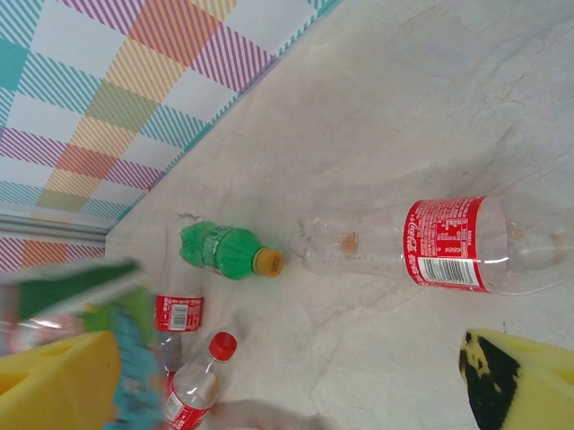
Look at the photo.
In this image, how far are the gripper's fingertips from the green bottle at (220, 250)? roughly 12.4 inches
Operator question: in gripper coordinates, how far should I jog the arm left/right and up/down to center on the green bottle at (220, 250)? 2.9 inches to the left and 5.4 inches down
